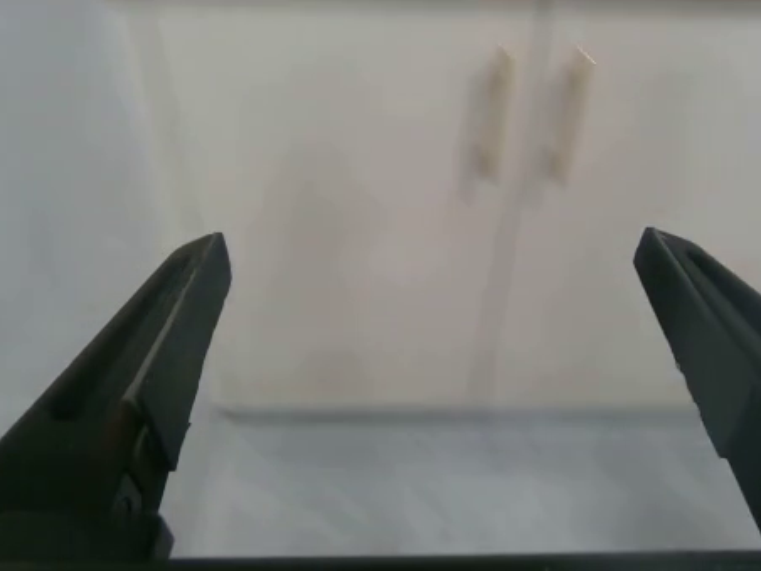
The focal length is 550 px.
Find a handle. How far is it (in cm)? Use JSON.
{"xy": [578, 74], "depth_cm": 60.1}
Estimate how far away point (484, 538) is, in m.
0.892
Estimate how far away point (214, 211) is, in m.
0.687
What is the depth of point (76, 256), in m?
0.522
